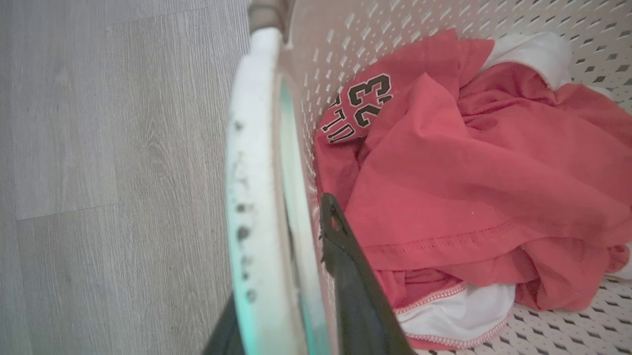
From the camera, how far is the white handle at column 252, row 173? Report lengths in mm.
Approximately 50 mm.
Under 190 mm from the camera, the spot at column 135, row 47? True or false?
False
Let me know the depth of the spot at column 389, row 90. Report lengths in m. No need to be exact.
Roughly 0.16 m from the viewpoint.
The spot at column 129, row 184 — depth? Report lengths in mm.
383 mm.
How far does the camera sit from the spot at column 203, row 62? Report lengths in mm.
I'd say 404 mm.
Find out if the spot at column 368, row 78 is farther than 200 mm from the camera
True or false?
False
